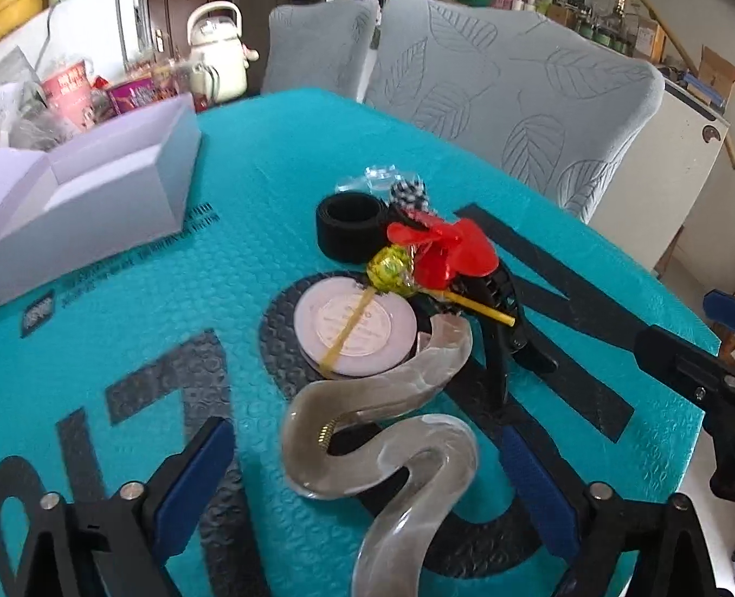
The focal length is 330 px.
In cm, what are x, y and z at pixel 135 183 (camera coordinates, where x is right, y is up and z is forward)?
(-14.9, 7.8, 16.9)

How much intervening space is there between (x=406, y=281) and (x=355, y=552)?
11.8 centimetres

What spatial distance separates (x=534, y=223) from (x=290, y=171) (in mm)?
198

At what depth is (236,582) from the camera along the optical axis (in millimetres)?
81

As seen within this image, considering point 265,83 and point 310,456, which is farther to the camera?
point 265,83

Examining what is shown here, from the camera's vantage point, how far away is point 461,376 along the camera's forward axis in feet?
0.474

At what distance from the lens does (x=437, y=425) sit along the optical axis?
0.094m

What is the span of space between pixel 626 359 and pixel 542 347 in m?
0.055

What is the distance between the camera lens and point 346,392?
96 millimetres

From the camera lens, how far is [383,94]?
1.539 feet

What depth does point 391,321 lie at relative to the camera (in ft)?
0.489

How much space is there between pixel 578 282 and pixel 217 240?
0.767 feet

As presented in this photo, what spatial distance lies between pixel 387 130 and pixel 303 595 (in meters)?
0.371

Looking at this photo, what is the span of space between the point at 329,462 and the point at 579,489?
0.069m

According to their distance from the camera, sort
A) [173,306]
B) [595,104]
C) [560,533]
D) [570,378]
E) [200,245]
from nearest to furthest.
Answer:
[560,533] < [570,378] < [173,306] < [200,245] < [595,104]

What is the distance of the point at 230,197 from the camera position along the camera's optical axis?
235mm

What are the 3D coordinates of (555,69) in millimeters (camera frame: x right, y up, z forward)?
(243, 303, 304)

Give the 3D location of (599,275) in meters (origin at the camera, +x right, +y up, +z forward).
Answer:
(0.156, 0.018, 0.184)

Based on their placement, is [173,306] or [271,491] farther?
[173,306]

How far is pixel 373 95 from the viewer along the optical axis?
18.94 inches

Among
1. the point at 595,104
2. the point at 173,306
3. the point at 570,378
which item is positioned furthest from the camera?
the point at 595,104

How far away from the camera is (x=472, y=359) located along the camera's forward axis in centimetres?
15.1

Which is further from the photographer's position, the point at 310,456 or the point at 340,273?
the point at 340,273
